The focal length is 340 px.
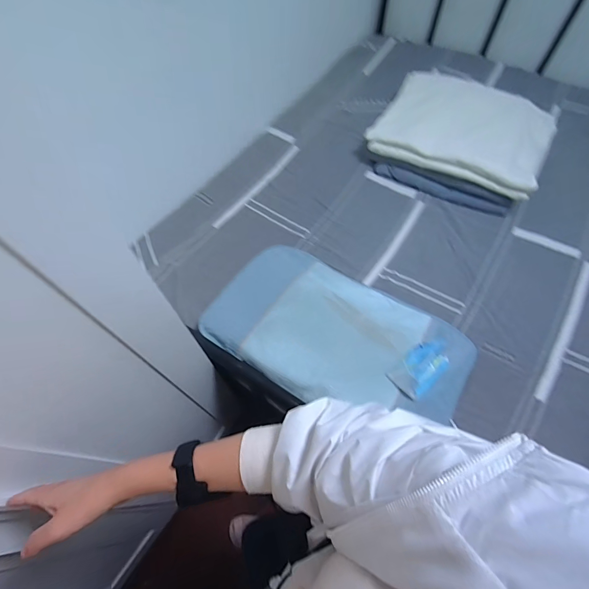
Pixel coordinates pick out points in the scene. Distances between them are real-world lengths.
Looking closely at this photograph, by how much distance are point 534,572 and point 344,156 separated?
148.2 centimetres

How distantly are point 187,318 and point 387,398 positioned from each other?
0.622 m

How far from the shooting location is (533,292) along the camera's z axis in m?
1.119

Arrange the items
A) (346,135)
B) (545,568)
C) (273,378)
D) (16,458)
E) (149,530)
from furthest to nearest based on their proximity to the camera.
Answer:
(346,135) > (149,530) > (273,378) > (16,458) > (545,568)

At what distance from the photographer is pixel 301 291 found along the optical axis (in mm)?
1056

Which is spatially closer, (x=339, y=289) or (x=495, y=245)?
(x=339, y=289)

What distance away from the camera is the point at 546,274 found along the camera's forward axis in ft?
3.759

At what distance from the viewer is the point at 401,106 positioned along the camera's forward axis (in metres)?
1.414

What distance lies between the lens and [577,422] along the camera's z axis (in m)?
0.890

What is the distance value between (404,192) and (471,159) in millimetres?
260

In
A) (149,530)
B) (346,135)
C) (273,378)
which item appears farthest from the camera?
(346,135)

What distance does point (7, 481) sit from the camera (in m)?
0.526

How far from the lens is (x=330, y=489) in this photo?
0.982ft

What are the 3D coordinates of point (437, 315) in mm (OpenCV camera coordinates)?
(457, 68, 1080)

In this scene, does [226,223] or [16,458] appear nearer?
[16,458]

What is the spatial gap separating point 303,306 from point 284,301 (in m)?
0.062

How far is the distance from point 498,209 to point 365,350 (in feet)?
2.715

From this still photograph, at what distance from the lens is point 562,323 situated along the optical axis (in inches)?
42.15

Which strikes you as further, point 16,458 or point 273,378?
point 273,378

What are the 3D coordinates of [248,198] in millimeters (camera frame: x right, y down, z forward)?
(-181, -379, 1332)

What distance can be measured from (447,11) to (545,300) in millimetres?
1750

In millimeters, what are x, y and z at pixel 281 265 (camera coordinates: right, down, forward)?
(-42, -98, 1124)

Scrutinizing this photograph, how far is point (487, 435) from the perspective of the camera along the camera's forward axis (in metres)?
0.874
